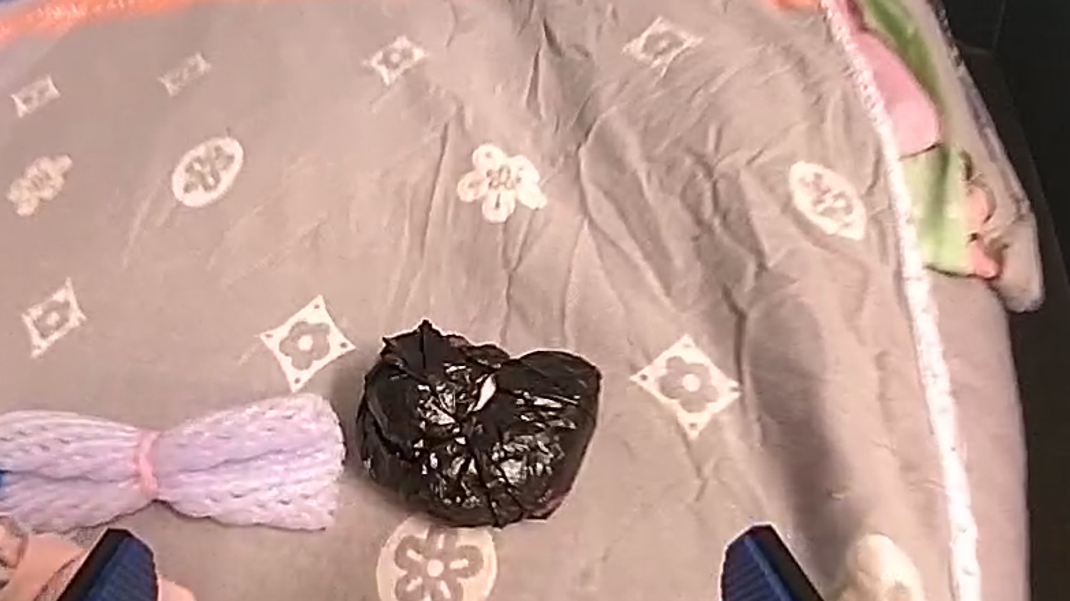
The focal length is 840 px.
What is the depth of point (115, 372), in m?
0.38
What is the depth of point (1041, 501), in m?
0.72
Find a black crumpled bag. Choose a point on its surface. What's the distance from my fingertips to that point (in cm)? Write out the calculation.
Where the fingertips would meet: at (449, 541), depth ≈ 12.9 cm
Black crumpled bag: at (476, 429), depth ≈ 27.9 cm
Ahead = object depth - fingertip depth = 27.9 - 12.9 = 15.0 cm
Right of the fingertips ≈ 1.0 cm
Down from the fingertips ≈ 0.3 cm
Distance = √(ahead² + right² + down²) = √(15.0² + 1.0² + 0.3²) = 15.0 cm
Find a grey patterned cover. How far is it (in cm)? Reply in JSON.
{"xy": [439, 108], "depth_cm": 44.5}
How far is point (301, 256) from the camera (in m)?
0.40
